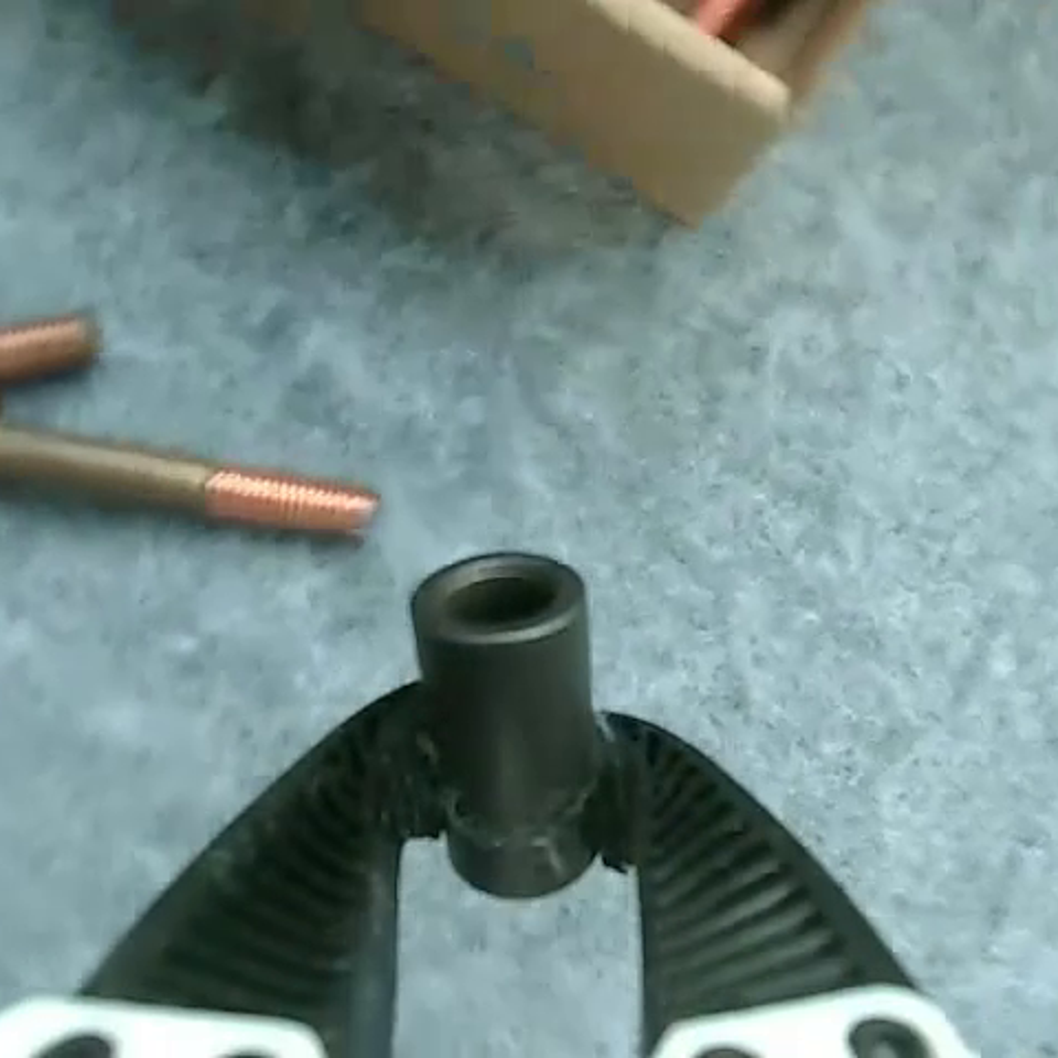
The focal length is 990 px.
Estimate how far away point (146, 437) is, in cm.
17.3
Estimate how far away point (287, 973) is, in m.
0.08
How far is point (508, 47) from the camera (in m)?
0.15
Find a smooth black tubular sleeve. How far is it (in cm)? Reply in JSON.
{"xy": [541, 759], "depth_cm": 10.5}
